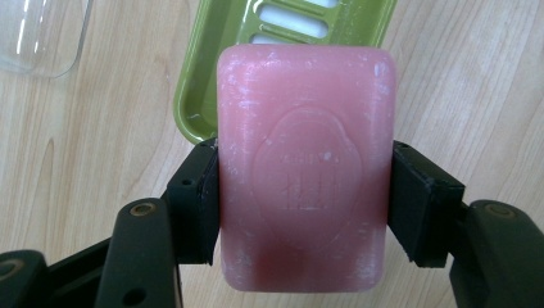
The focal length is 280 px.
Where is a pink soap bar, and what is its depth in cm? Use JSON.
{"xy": [307, 94], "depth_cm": 7.4}
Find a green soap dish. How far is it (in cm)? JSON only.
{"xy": [235, 22], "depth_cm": 15.8}
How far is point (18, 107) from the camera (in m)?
0.186
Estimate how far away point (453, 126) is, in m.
0.175
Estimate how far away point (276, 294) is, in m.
0.198
